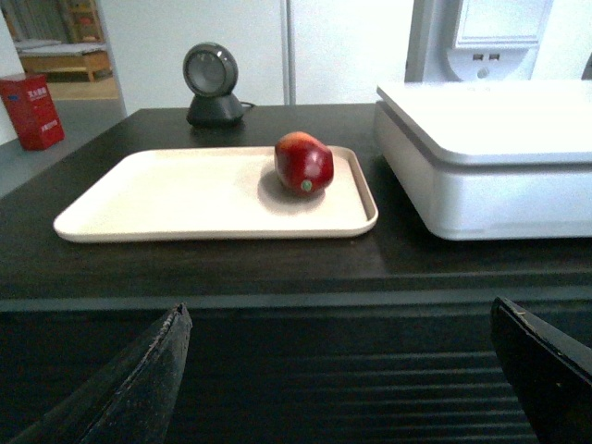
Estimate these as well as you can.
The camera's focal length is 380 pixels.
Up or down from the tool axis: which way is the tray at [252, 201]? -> down
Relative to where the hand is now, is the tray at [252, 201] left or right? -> left
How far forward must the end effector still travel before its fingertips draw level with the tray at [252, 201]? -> 289 millimeters
